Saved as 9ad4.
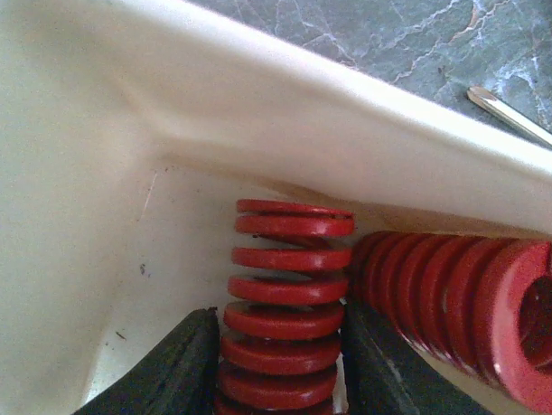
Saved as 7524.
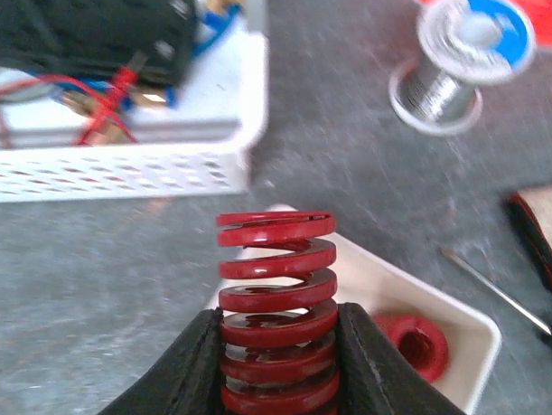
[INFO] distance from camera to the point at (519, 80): 10.2 in
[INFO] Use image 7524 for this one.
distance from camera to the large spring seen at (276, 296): 3.2 in
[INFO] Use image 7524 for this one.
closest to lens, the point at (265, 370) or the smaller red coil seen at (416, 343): the point at (265, 370)
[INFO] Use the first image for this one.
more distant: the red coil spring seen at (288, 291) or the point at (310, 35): the point at (310, 35)
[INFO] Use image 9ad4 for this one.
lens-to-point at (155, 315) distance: 3.9 in
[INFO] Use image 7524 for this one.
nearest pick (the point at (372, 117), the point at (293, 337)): the point at (293, 337)
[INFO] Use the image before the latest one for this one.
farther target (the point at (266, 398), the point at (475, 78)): the point at (475, 78)
